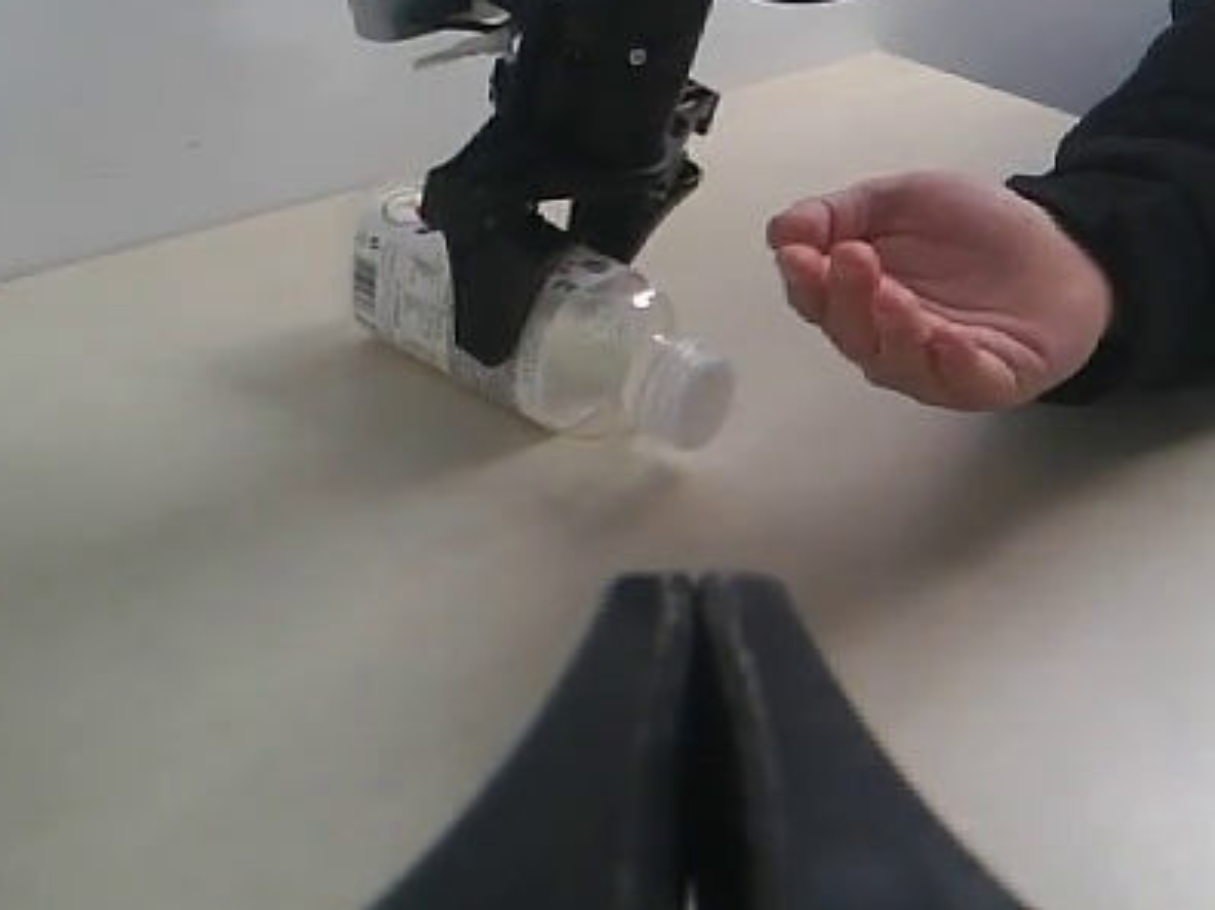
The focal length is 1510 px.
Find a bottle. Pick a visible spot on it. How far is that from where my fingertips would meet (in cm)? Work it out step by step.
Where the fingertips would meet: at (713, 688), depth ≈ 12.0 cm
Bottle: at (598, 367), depth ≈ 57.8 cm
Forward = object depth - fingertip depth = 57.8 - 12.0 = 45.8 cm
Right of the fingertips ≈ -3.8 cm
Down from the fingertips ≈ 0.0 cm
Total distance = √(forward² + right² + down²) = √(45.8² + (-3.8)² + 0.0²) = 46.0 cm
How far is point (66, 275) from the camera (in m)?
0.68
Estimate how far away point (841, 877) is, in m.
0.08
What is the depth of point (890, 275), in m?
0.54
